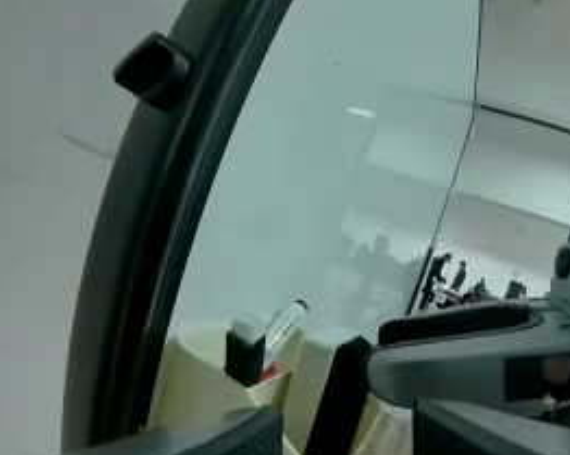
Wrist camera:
Please tell me whether point column 170, row 349 or point column 544, row 212 is farther from the camera. Point column 544, row 212 sits farther back.
From where this photo was taken, how far away is point column 549, row 305? 143 millimeters from the camera.
Give me the direct distance from point column 135, row 271 to point column 544, row 212. My estimate is 3300 millimeters.
Can you tell how much farther the camera is from point column 499, row 142 than from point column 135, row 271? About 2041 millimeters further away.
which is nearer, point column 481, row 140 or point column 442, row 358 It's point column 442, row 358.
